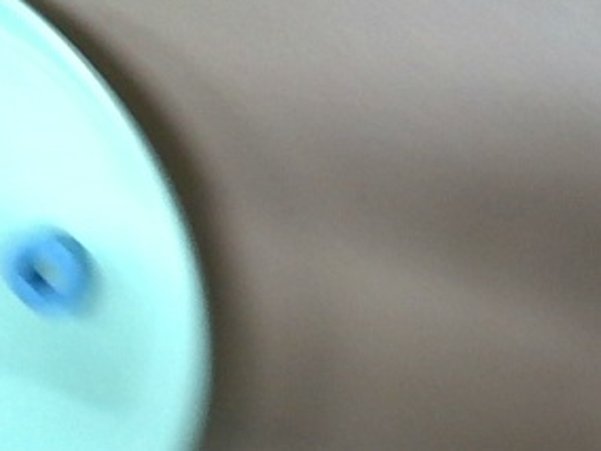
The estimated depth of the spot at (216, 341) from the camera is 245 millimeters.
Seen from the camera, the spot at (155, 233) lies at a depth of 225 millimeters.
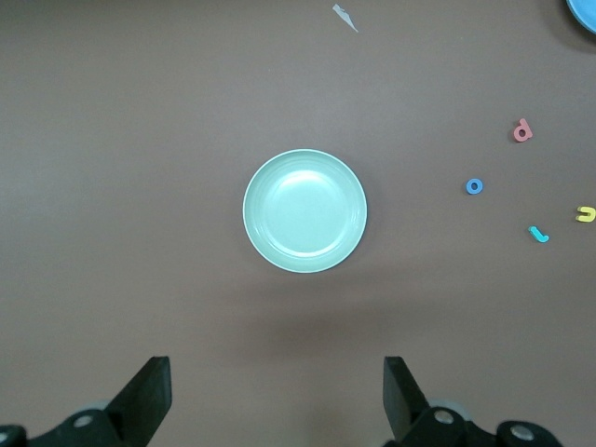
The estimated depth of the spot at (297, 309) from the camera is 618 millimeters.
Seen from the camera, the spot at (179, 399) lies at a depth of 654 millimeters.
